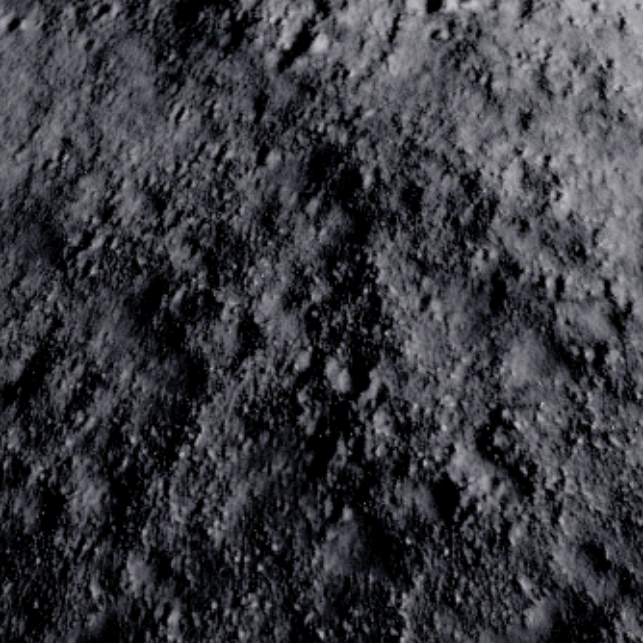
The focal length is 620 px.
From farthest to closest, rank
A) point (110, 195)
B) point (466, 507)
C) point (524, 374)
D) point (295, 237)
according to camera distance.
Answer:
point (110, 195)
point (295, 237)
point (524, 374)
point (466, 507)

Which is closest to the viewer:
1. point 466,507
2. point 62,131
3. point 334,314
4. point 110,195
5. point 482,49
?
point 466,507

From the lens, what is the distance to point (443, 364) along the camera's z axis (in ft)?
32.3

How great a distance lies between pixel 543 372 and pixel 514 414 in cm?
89

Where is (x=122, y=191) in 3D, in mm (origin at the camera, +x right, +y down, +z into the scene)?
(-3937, -2440, 12350)

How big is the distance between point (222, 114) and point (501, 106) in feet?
18.5

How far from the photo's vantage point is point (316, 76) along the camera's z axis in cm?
1414

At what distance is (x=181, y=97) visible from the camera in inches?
548

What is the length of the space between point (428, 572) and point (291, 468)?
241cm

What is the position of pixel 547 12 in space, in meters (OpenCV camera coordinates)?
(4.97, -6.70, 15.56)

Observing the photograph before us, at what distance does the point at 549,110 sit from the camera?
13.4m

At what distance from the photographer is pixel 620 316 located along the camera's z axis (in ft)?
33.6

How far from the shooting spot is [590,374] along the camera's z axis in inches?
379

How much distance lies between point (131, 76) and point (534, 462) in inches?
463

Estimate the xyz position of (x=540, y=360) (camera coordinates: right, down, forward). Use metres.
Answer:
(3.34, 0.69, 9.81)

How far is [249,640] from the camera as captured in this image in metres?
7.54

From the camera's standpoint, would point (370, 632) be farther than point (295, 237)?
No

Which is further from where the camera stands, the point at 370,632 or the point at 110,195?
the point at 110,195

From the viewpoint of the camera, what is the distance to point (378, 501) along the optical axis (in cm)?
852

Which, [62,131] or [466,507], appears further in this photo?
[62,131]

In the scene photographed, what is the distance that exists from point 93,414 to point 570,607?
7455 mm

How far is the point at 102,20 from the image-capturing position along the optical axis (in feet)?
51.4

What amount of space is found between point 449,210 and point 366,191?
1.56 meters
